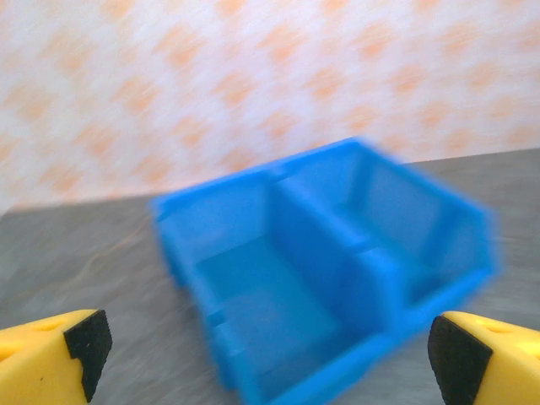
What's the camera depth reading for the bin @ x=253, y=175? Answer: 40.5cm
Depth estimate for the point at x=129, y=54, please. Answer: 44.5cm
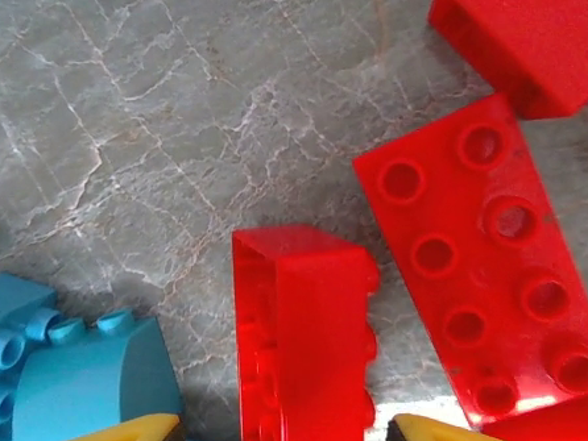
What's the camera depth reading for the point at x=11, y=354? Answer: 12.7cm
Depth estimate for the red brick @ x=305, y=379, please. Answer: 10.0cm
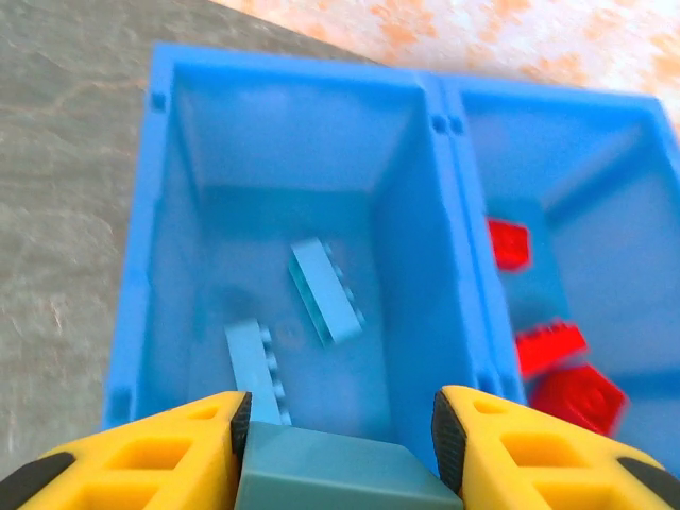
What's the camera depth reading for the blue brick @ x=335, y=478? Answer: 6.8cm
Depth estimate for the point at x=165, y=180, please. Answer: 19.0cm
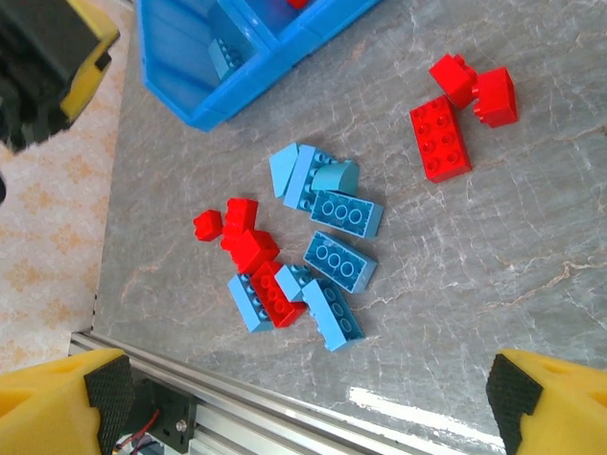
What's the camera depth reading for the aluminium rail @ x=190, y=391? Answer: 48.4cm
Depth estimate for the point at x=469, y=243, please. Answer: 29.2cm
